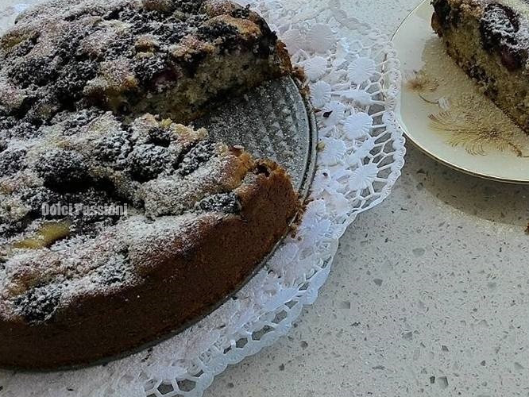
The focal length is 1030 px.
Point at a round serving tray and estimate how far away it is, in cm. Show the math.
Position in the image: (262, 138)
Opposite edges: (107, 362), (298, 86)
Apparent span = √((298 - 107)² + (362 - 86)²) = 336 px
Actual span ≈ 19.5 cm
Distance = focal length × actual span / apparent span = 1030 × 19.5 / 336 = 59.8 cm
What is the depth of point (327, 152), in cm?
58.7
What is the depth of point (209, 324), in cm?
52.5
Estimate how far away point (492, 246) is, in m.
0.557
